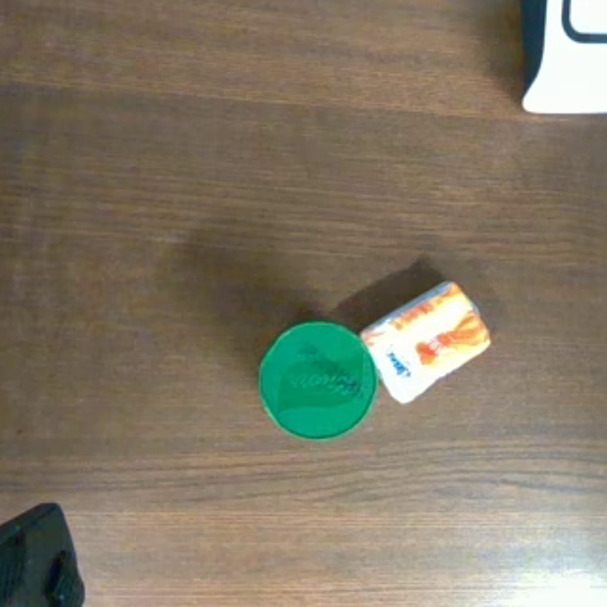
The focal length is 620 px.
(1) Give me the side offset to the green container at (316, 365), measured from the fingertips. I need it in inches. Tell me briefly.
Solution: 1.4 inches left, more or less.
(2) Along the approach vector, what's the offset from the TCP to the green container in inches? Tell me briefly.
Solution: Close to 8.8 inches.
